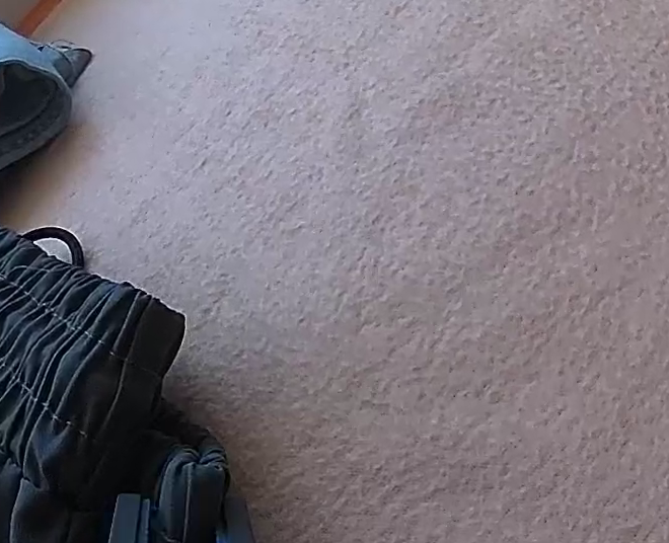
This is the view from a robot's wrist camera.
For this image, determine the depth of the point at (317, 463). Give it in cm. ~13.1 centimetres.
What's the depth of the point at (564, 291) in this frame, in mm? ~125 millimetres.
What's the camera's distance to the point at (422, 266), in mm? ~145 millimetres.
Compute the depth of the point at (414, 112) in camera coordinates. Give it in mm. ~171 millimetres.
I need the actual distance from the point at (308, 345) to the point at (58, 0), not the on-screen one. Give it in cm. ~43.7 centimetres.
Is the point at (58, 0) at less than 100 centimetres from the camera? Yes.
